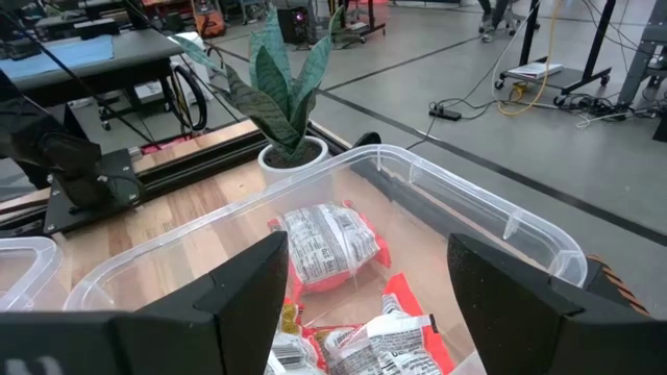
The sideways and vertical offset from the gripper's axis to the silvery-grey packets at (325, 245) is 21 mm left and 128 mm down.
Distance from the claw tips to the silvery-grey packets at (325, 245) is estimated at 261 mm.
